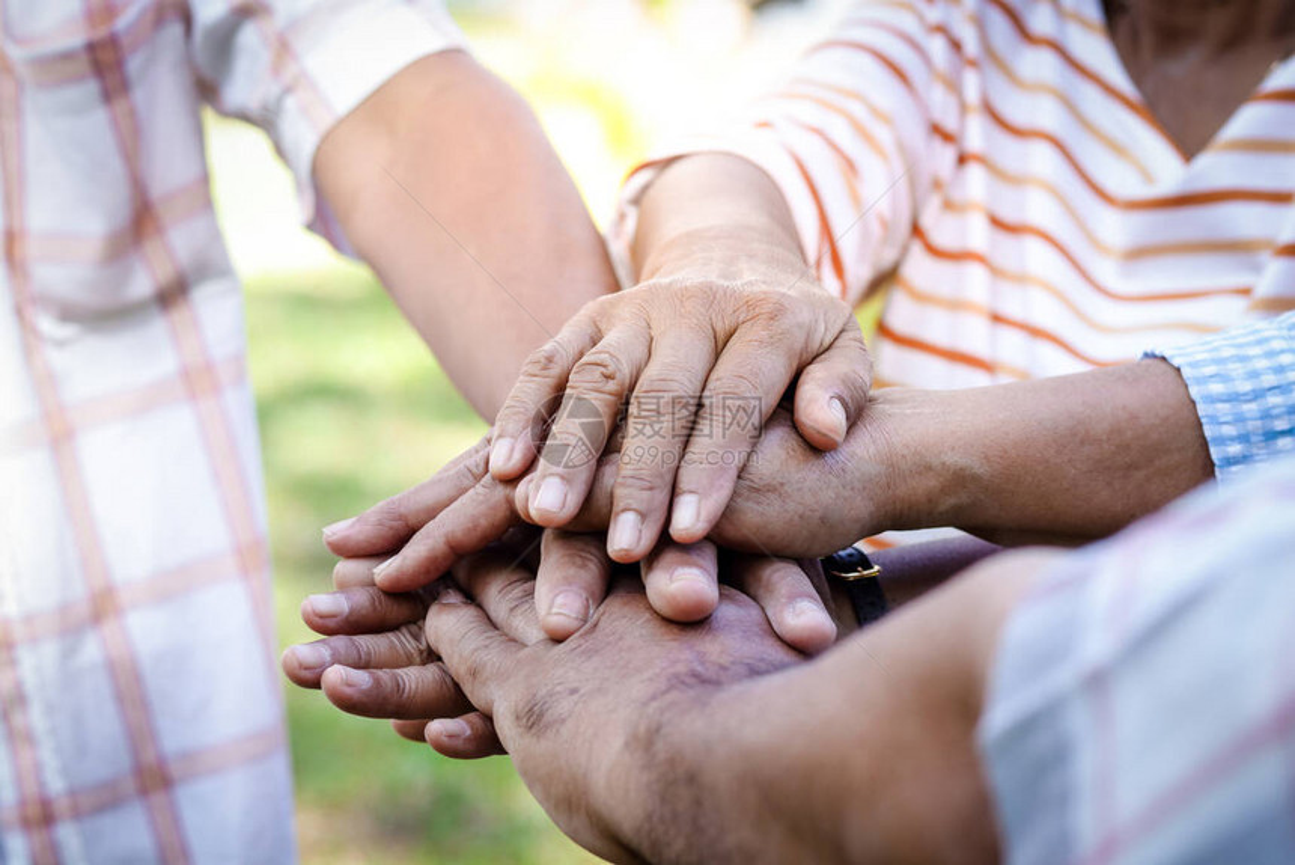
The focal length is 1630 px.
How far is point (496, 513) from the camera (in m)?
0.492
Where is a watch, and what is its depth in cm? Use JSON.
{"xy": [859, 582], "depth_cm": 50.1}
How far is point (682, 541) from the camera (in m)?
0.461
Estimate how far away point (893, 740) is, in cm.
33.2
